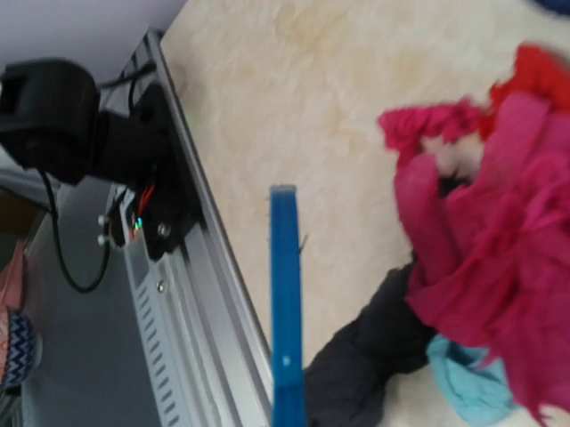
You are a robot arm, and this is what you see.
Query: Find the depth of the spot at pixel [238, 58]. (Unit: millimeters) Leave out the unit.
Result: 370
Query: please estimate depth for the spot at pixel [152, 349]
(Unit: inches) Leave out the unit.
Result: 14.0
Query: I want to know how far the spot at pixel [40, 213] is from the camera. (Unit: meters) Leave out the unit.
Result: 0.677
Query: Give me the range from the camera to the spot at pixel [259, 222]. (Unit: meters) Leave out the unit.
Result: 0.301
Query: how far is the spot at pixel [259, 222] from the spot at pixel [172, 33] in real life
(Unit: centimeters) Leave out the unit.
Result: 30.0
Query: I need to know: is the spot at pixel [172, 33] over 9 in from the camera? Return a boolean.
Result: True
